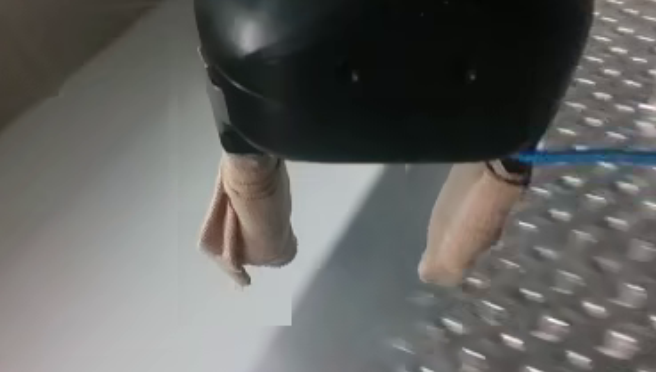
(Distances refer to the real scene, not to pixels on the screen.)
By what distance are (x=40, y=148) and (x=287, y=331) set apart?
0.903 feet

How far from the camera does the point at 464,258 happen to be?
14.4 cm

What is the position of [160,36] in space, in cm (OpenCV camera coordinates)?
(-14.7, -13.1, 48.6)

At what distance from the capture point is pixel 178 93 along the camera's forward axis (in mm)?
390

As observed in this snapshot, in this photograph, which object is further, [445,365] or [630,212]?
[630,212]

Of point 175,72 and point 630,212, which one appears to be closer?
point 630,212

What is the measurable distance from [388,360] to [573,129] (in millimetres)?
139

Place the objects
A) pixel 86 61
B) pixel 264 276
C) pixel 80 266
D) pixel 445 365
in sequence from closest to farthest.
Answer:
pixel 445 365
pixel 264 276
pixel 80 266
pixel 86 61

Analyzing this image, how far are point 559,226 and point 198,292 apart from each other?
15.2 cm

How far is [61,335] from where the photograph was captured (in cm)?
24.1

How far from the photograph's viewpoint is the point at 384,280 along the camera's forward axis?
21.0 cm

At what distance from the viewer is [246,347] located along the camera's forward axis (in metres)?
0.205

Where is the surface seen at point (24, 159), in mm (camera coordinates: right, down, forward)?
(-212, -18, 382)

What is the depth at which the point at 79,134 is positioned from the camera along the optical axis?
1.267 feet

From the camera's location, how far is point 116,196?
1.026ft

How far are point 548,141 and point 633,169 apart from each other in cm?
3.8

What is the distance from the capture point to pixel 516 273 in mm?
197

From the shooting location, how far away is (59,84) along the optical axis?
46.7 cm

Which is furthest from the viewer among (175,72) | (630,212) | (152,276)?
(175,72)

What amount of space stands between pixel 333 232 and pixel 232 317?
5.7 centimetres

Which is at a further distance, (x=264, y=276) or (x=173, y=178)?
(x=173, y=178)

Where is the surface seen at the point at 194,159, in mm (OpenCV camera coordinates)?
(-78, -16, 319)
